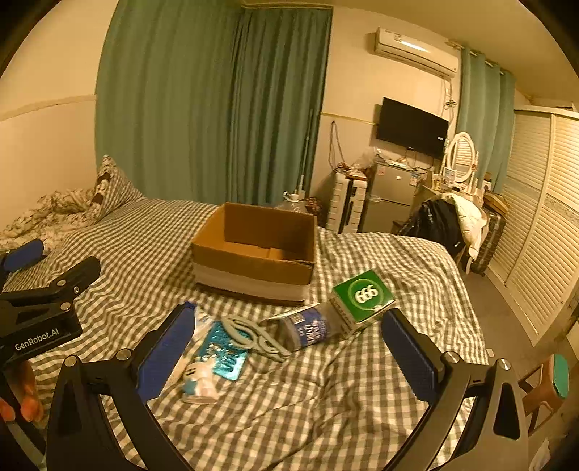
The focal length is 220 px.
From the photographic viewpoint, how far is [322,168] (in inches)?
84.39

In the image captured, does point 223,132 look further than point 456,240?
Yes

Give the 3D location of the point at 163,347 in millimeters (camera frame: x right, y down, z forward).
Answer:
(-50, 41, 72)

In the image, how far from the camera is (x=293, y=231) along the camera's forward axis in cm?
54.2

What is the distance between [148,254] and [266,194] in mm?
1985

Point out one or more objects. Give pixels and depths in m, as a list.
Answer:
- green box (362, 297): 0.345 m

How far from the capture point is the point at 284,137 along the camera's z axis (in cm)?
210.2

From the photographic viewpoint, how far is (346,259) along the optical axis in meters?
0.561

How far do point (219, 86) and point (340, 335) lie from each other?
221.2 centimetres

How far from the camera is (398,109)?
165.2 centimetres

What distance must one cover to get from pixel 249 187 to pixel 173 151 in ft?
3.670

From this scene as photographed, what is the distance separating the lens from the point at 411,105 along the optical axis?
64.68 inches

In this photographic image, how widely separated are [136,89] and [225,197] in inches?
66.09

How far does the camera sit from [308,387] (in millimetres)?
289

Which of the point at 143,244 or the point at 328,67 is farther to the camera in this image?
the point at 328,67

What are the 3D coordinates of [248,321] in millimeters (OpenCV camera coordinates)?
(-74, 139, 376)

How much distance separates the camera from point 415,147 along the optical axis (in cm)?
178.7

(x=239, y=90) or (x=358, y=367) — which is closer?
(x=358, y=367)
